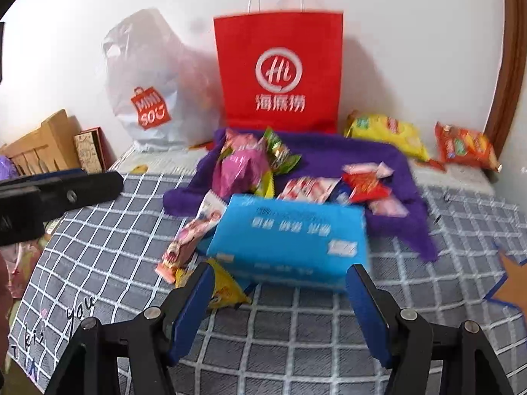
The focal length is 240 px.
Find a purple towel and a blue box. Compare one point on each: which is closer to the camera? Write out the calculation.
Purple towel: pixel (323, 153), depth ≈ 42.9 cm
Blue box: pixel (295, 243), depth ≈ 22.1 cm
Comparison: 22.1 < 42.9
Closer: blue box
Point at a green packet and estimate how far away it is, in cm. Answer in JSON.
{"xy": [283, 161], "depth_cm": 37.5}
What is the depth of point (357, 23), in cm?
37.4
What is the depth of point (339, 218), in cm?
24.1
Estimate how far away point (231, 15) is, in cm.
30.2
